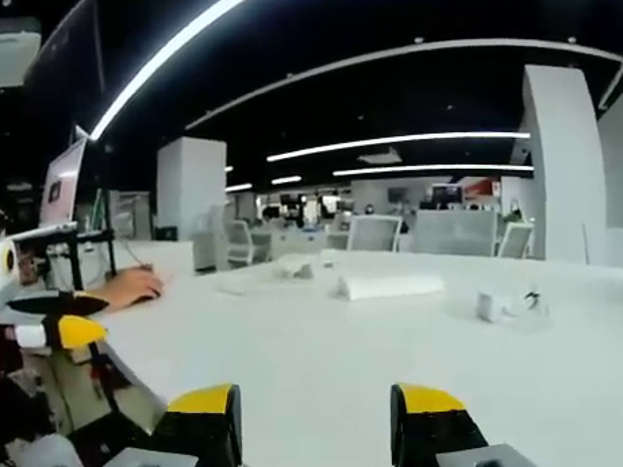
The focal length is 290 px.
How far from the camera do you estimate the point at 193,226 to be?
449.6 cm

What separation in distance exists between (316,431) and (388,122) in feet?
15.67

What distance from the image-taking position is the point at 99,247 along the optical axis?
160.5 cm

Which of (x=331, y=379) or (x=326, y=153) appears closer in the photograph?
(x=331, y=379)

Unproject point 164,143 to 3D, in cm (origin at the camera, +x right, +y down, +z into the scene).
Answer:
(-276.6, -176.2, 473.6)

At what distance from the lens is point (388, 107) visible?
3850 millimetres

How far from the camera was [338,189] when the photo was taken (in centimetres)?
491.4

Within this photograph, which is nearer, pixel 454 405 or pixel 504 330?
pixel 454 405

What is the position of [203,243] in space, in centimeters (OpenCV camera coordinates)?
(-174.3, 13.7, 439.9)

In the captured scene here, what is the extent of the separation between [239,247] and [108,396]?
2.82 m

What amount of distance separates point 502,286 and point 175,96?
4.26 meters

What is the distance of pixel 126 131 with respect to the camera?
13.599 ft

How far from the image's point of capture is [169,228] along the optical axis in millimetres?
4451

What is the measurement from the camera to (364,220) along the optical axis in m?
2.11

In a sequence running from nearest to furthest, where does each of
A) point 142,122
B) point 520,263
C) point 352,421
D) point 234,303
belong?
point 352,421
point 234,303
point 520,263
point 142,122

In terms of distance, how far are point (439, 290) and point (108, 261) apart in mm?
1891

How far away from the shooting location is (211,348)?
30.8cm

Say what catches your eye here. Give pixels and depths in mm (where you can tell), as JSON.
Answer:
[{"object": "small white charger", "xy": [491, 307], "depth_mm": 353}, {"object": "white power strip", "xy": [385, 286], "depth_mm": 520}, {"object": "white desk", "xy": [333, 347], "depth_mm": 314}, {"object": "monitor", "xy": [62, 185]}]
